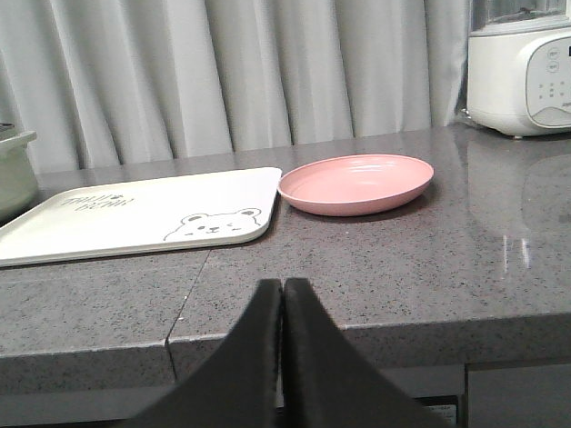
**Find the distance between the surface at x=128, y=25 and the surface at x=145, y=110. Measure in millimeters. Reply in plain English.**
About 163 millimeters apart.

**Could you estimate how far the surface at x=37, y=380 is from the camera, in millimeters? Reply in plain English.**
370 millimeters, roughly.

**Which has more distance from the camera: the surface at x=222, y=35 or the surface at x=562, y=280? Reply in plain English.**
I'd go with the surface at x=222, y=35.

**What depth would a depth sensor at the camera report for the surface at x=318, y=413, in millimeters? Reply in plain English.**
Somewhere near 62 millimeters.

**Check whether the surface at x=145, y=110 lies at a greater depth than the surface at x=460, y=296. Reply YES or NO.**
YES

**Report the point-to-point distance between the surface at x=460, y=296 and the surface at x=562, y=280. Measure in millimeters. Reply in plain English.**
Looks like 80 millimeters.

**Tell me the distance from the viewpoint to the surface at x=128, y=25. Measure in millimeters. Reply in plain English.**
Estimated at 860 millimeters.

